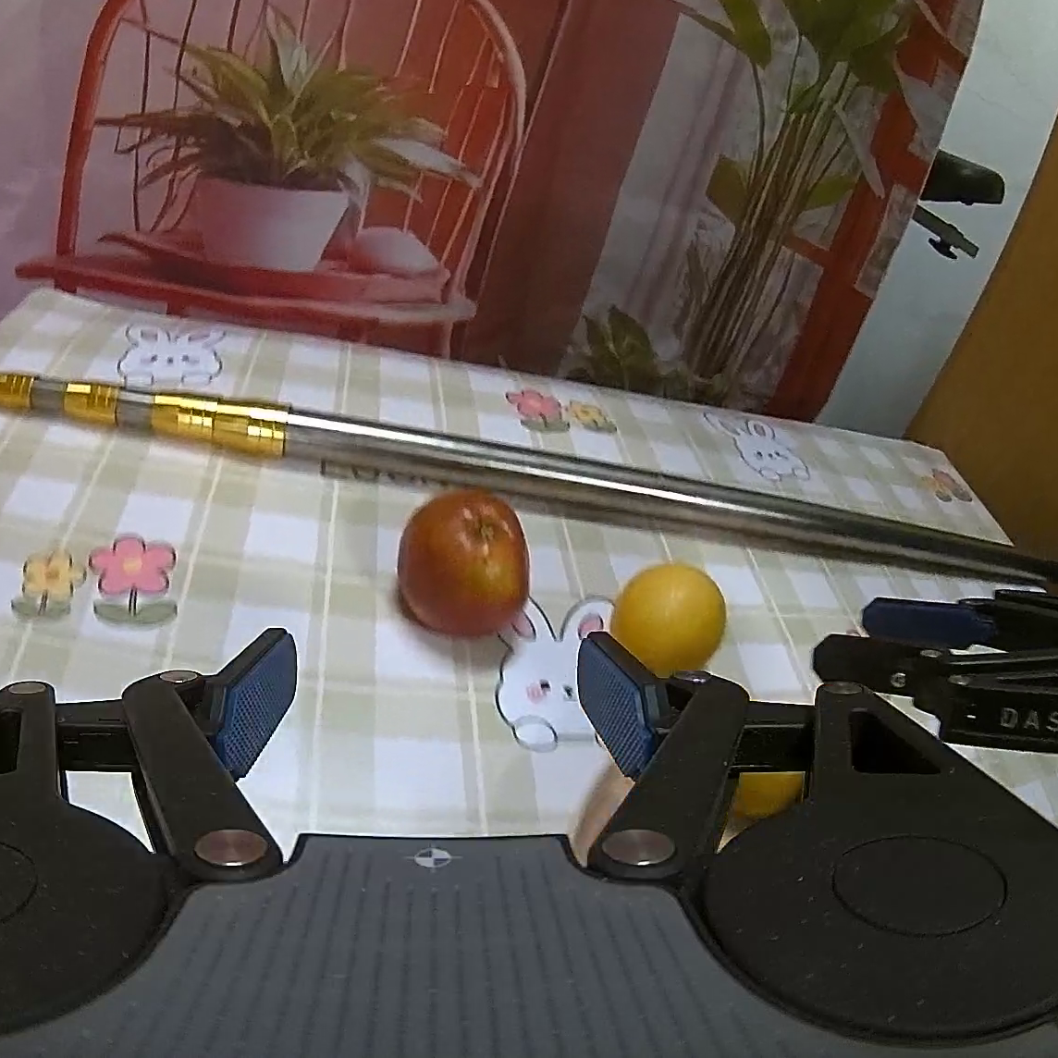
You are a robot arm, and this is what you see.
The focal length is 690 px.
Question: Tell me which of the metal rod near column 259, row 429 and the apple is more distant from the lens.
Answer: the metal rod

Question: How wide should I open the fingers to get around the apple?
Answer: approx. 5.7 centimeters

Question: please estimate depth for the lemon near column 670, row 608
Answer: approx. 29.4 centimeters

